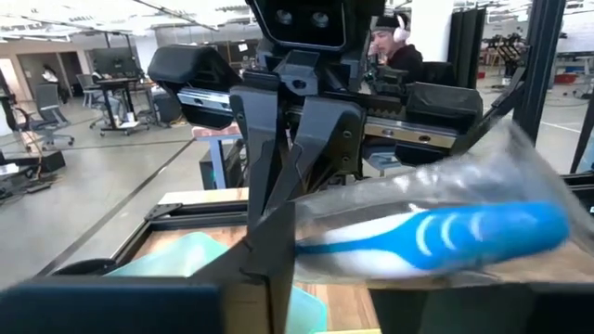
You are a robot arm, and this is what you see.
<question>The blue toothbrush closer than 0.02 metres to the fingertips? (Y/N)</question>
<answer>N</answer>
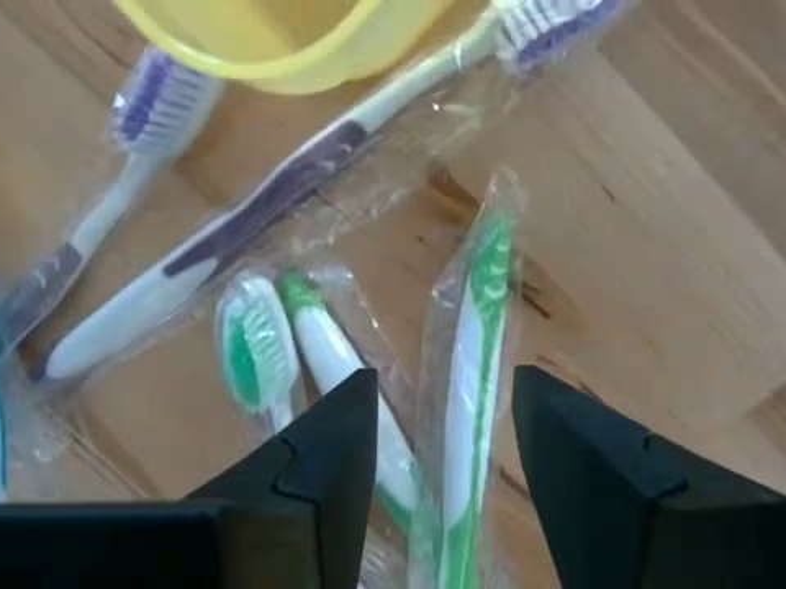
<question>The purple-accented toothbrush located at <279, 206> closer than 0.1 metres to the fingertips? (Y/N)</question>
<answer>Y</answer>
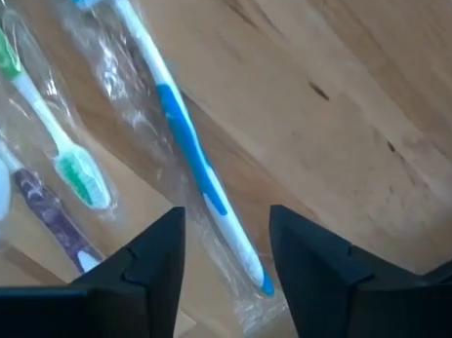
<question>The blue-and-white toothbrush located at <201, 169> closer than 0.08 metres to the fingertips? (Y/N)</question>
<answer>Y</answer>
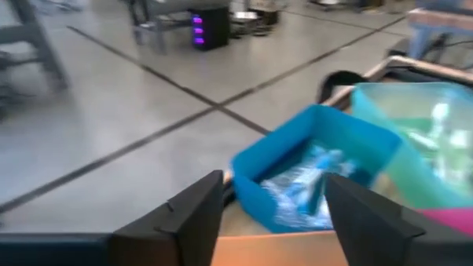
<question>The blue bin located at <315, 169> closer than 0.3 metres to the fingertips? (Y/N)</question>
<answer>Y</answer>
